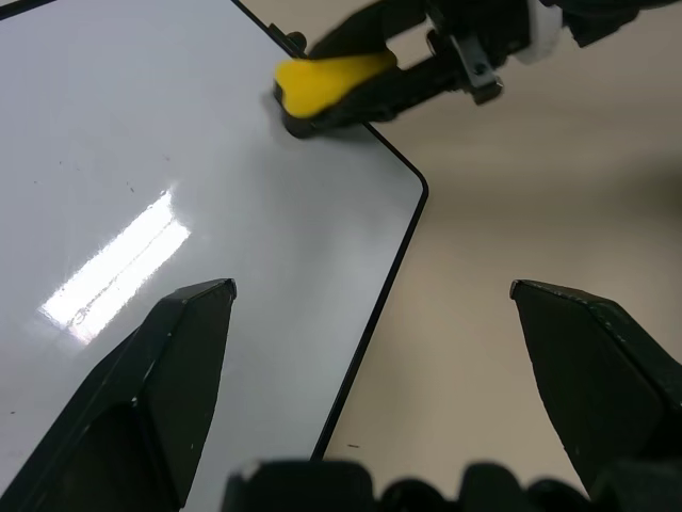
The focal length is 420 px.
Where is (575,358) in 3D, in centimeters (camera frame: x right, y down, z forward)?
(4.4, 1.9, 7.7)

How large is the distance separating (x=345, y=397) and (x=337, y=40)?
0.169 m

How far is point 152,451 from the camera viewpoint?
62 mm

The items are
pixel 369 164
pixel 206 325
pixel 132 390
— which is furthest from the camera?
pixel 369 164

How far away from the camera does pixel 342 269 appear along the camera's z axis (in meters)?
0.210

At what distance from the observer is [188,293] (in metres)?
0.083

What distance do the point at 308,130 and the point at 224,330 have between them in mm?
141

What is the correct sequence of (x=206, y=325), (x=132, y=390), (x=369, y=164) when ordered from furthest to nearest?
1. (x=369, y=164)
2. (x=206, y=325)
3. (x=132, y=390)

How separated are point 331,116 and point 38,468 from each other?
0.177 m

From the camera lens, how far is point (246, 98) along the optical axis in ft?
0.699

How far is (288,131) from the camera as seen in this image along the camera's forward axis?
216mm

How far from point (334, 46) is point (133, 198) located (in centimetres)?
11.8

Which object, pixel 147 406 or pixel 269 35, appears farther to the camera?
pixel 269 35

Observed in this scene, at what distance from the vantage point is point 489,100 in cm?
18.3

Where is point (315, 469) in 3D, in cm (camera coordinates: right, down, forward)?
(-0.3, 2.8, 5.5)

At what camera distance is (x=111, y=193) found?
16.3cm

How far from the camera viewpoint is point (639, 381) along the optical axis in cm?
6.3

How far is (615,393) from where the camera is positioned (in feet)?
0.221

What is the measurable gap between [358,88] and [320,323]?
0.360 feet

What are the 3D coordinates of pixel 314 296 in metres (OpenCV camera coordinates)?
(-0.012, 0.018, 0.198)

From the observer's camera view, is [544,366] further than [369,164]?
No

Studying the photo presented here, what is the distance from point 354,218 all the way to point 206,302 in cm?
14.5

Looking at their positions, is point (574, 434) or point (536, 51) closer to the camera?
point (574, 434)
